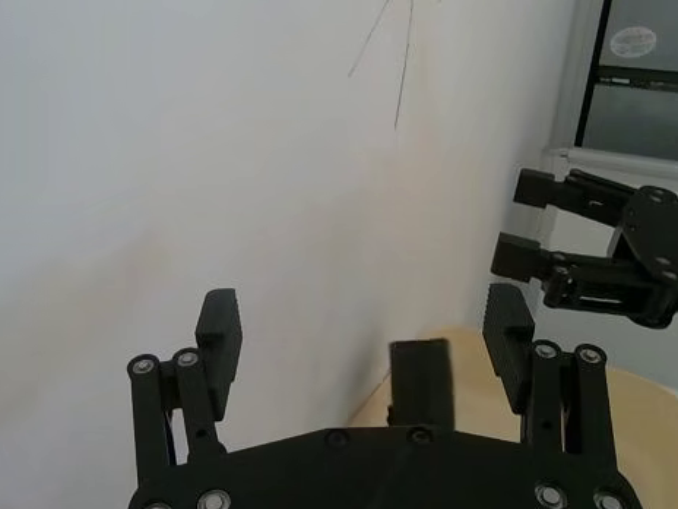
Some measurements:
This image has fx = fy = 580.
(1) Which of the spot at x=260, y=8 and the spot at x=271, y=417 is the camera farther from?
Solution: the spot at x=271, y=417
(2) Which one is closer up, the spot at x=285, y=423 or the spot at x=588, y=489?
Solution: the spot at x=588, y=489
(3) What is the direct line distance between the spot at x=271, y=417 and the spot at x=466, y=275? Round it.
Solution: roughly 47 centimetres
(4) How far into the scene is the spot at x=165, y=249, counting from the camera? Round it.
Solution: roughly 26 centimetres
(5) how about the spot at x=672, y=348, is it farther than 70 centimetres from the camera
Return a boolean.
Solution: true
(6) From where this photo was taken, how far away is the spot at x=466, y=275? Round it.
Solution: roughly 79 centimetres
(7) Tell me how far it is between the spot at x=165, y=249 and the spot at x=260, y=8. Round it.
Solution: roughly 13 centimetres
